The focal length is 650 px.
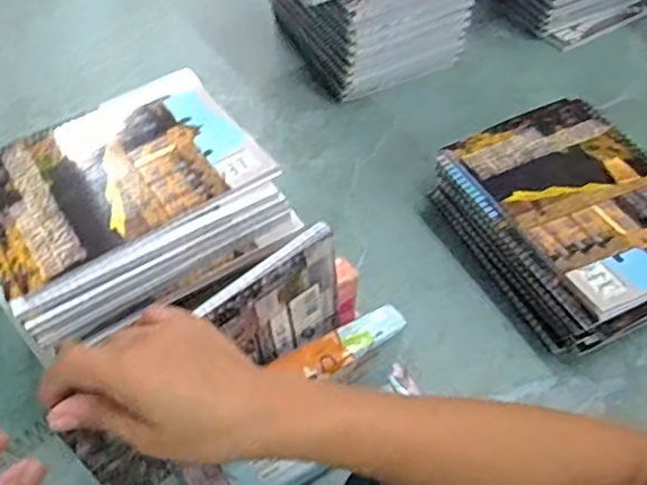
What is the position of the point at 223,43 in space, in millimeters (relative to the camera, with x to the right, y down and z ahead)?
(-135, -264, 849)

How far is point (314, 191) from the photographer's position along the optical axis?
0.677 m

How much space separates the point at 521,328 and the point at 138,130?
0.364 metres

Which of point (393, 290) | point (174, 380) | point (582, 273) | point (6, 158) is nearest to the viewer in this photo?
point (174, 380)

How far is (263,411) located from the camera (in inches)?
12.51

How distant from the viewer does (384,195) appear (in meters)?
0.680

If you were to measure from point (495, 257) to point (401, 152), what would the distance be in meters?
0.166

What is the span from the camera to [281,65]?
0.813m

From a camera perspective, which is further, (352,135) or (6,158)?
(352,135)

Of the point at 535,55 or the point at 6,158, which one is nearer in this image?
the point at 6,158

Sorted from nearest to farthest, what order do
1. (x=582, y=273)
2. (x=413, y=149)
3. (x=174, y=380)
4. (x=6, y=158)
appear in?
(x=174, y=380) < (x=6, y=158) < (x=582, y=273) < (x=413, y=149)

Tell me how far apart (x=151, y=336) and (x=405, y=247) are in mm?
359

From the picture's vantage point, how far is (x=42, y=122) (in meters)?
0.761

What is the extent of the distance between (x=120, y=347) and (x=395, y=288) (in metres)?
0.334

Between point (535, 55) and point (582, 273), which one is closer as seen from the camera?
point (582, 273)

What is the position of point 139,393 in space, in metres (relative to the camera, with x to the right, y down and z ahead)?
(-0.090, 0.073, 0.309)

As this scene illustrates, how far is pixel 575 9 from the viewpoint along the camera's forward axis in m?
0.818

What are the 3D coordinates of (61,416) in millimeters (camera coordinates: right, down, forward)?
(-134, 89, 322)

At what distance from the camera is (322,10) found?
26.58 inches

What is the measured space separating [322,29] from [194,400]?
0.493m

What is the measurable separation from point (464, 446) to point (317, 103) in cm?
50.2

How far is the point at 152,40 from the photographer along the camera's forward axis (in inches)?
33.98

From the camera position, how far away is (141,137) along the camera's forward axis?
50.3cm
